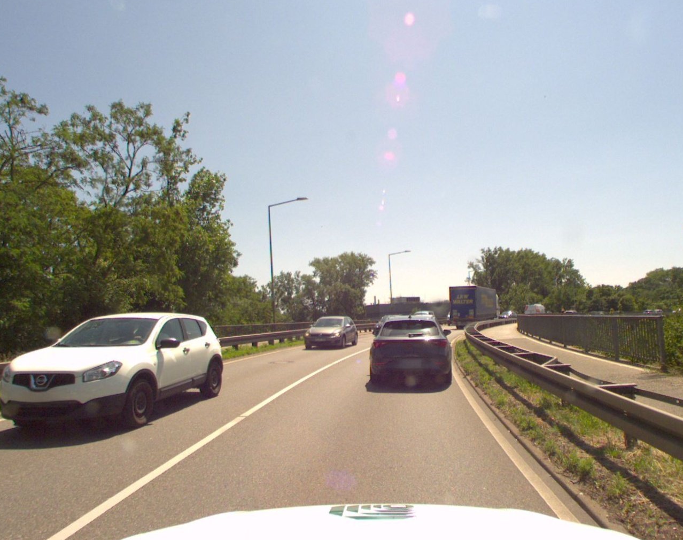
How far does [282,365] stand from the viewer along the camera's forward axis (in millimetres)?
15289

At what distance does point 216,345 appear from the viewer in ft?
32.6

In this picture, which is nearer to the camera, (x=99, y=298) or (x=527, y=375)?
(x=527, y=375)

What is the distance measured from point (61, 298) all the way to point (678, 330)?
1638cm

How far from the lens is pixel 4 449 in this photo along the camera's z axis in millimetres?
6093

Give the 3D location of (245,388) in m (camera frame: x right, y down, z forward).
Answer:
(-1.99, 2.44, 10.65)

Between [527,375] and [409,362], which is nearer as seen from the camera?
[527,375]

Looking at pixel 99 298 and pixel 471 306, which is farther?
pixel 471 306

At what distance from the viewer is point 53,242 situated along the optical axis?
18.9 m

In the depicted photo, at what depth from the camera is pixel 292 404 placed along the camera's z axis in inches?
336

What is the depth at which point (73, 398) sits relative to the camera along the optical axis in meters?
7.12

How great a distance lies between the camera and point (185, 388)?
28.0 ft

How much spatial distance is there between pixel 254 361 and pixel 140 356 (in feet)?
32.0

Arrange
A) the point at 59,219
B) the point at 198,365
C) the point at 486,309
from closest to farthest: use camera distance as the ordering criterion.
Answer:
the point at 198,365 → the point at 59,219 → the point at 486,309

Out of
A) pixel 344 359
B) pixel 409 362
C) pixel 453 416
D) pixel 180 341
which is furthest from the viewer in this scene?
pixel 344 359

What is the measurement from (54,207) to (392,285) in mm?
41244

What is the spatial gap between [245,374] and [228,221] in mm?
13896

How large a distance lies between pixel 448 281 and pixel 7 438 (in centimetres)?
4393

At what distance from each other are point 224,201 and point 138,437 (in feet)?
68.9

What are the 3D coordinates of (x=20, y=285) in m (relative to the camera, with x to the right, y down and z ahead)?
(-9.39, 0.50, 15.64)

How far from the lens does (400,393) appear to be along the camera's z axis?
30.9 feet

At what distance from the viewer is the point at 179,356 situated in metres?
8.34

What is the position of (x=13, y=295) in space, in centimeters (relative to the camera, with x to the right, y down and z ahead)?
(-937, 77, 1529)
